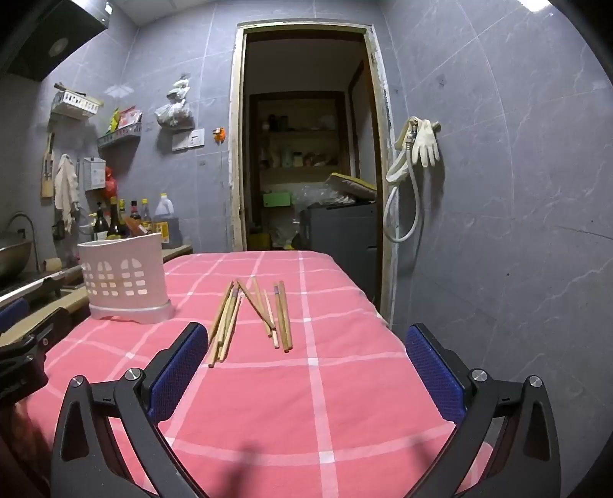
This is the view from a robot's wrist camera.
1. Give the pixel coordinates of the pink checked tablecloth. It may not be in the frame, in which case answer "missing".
(x=314, y=402)
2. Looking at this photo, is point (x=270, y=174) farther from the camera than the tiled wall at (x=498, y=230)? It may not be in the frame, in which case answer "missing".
Yes.
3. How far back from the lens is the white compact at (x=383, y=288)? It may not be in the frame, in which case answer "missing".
missing
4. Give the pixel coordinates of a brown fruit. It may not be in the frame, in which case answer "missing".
missing
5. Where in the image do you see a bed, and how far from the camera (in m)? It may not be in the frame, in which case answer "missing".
missing
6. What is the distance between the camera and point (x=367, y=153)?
The depth is 1.7 m.
